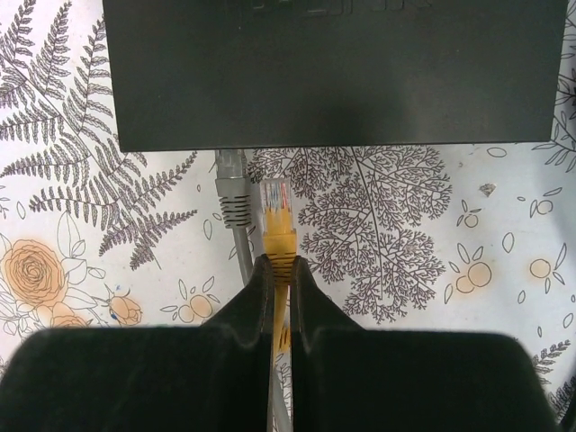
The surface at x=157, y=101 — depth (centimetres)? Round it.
14
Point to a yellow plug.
x=278, y=225
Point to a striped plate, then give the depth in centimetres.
not in the image
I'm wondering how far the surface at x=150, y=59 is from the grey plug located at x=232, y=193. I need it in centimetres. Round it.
6
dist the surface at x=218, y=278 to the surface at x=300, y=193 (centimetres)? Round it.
6
